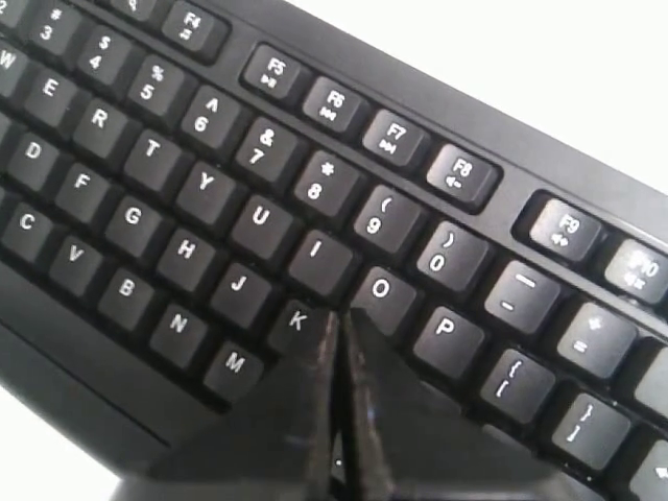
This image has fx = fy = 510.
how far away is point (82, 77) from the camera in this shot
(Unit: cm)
15.4
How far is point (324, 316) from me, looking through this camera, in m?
0.110
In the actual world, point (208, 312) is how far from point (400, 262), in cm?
5.5
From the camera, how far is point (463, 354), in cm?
12.8
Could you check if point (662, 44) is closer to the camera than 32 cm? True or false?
true
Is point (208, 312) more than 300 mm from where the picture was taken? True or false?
false
